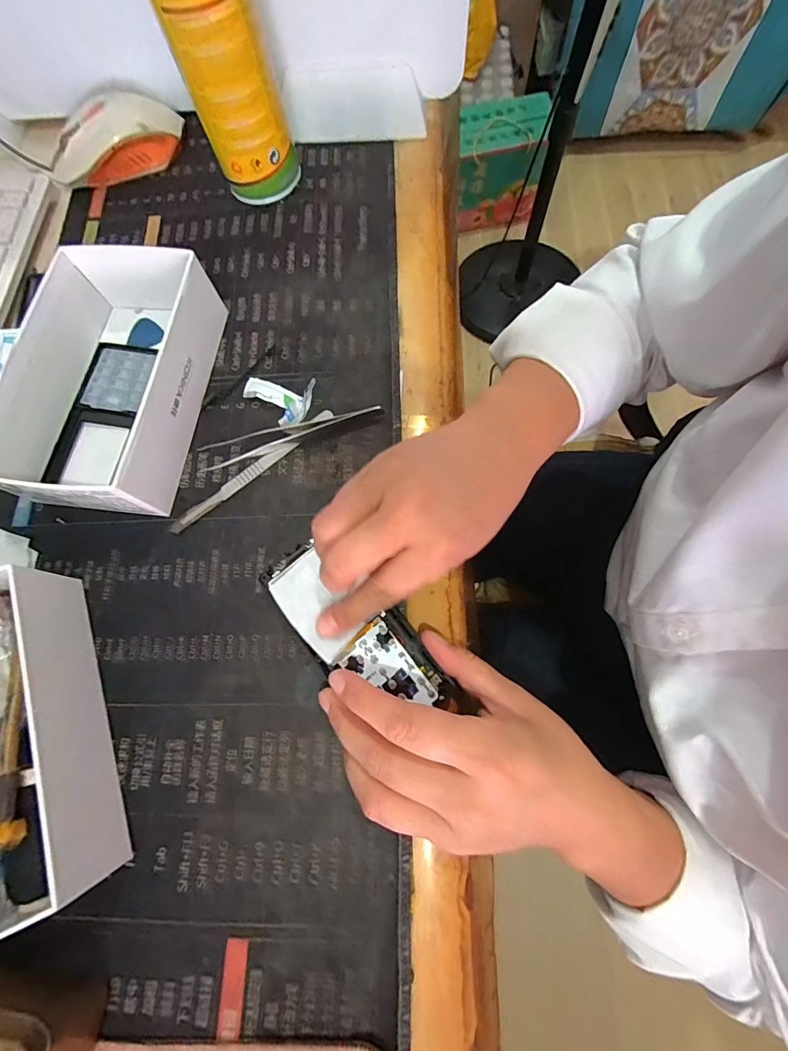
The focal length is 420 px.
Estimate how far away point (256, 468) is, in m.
0.288
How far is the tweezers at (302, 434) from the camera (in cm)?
29.4
